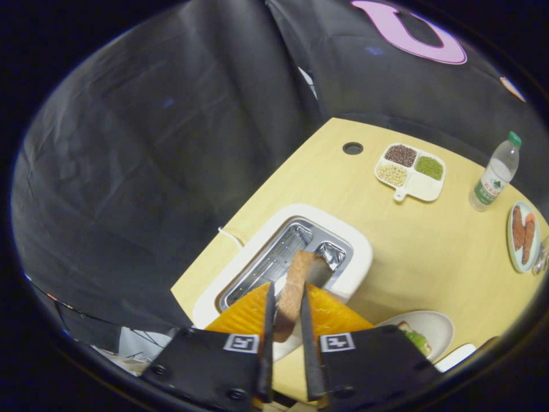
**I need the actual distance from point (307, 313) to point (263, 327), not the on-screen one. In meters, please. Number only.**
0.029

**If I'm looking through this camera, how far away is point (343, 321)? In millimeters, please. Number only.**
77

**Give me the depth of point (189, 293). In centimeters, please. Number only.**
35.3

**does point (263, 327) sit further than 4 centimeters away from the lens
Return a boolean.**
true

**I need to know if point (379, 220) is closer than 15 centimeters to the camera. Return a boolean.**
false

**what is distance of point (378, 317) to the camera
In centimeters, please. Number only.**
20.9

